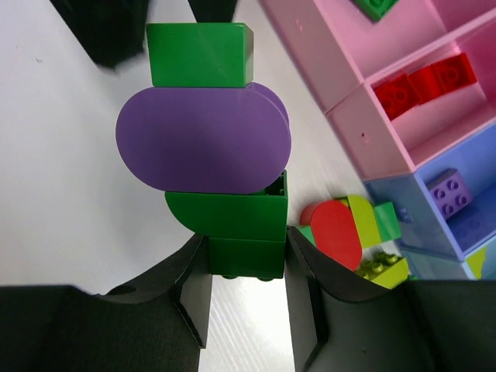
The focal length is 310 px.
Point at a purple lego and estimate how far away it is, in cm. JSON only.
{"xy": [452, 195], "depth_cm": 27.9}
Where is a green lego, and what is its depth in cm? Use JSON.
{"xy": [191, 54], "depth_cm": 9.6}
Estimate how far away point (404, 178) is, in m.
0.230
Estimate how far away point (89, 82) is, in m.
0.261
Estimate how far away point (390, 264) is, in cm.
26.1
